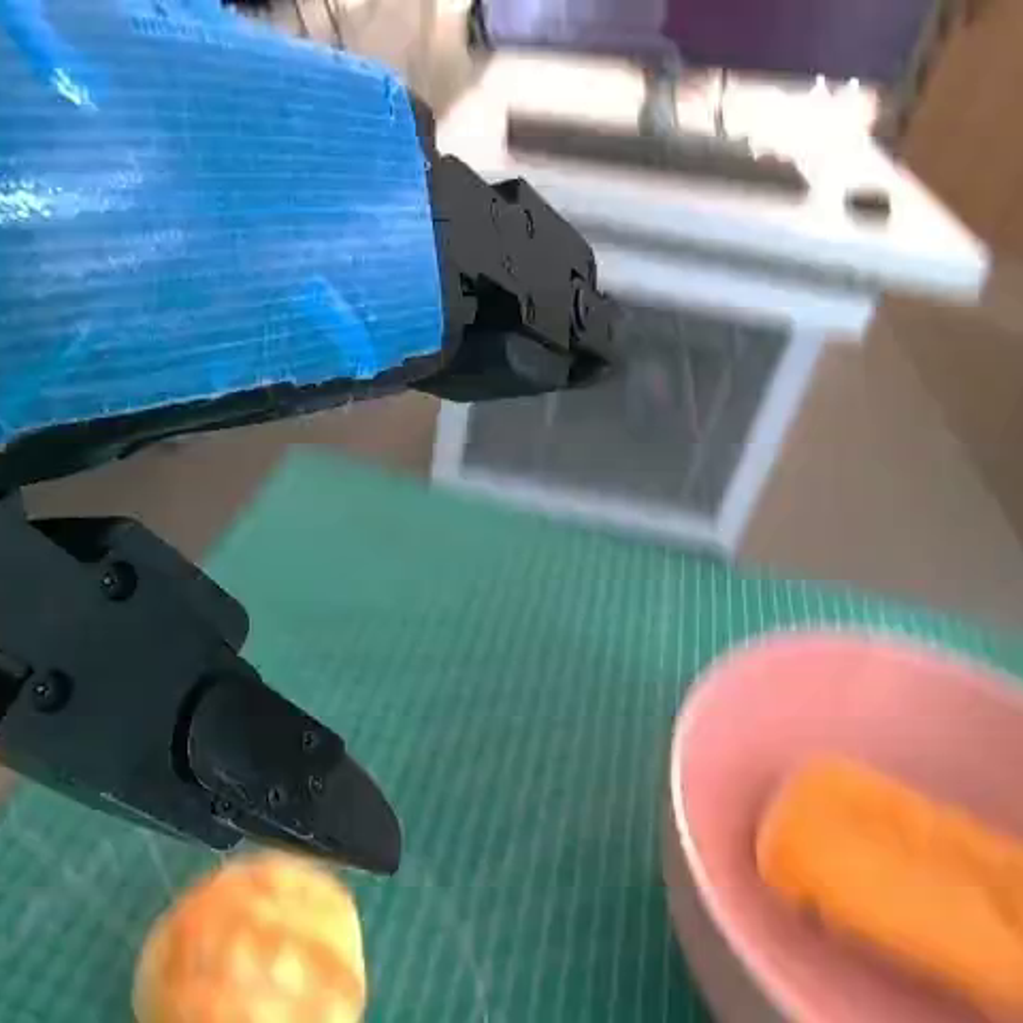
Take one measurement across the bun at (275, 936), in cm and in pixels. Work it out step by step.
Physical size ≈ 7.1 cm
Endpoints: (145, 936), (361, 936)
Size in the image = 361 − 145 = 216 px
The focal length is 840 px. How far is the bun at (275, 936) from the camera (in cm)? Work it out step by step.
Depth = focal length × physical size ÷ size in the image = 840 × 7.1 ÷ 216 = 27.6 cm
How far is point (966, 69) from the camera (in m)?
3.045
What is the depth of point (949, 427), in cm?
232.5
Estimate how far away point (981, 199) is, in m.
3.186
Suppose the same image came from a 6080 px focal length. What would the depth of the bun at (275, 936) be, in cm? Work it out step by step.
Depth = focal length × physical size ÷ size in the image = 6080 × 7.1 ÷ 216 = 199.9 cm
